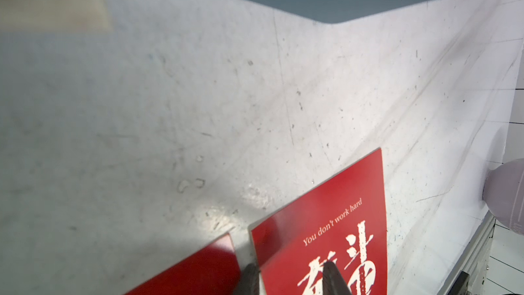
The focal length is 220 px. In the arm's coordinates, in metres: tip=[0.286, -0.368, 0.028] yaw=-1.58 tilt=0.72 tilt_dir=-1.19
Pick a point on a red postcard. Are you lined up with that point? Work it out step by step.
Red postcard: at (331, 226)
Where the gripper would land if it went straight down: (274, 261)
Error right in the image ≈ 0.038 m
Error up in the image ≈ 0.002 m
Image right, in the arm's axes = (cos(yaw), sin(yaw)) = (cos(-1.58), sin(-1.58)) = (-0.009, -1.000)
Image up, in the arm's axes = (-sin(yaw), cos(yaw)) = (1.000, -0.009)
Move = error right × image right + error up × image up = 0.038 × (-0.009, -1.000) + 0.002 × (1.000, -0.009) = (0.002, -0.038) m
New position = tip + move = (0.286, -0.368) + (0.002, -0.038) = (0.288, -0.406) m
Distance to move = √(0.002² + (-0.038)²) = 0.038 m
Lined up (within 0.02 m)? 0.038 ≥ 0.02, so no
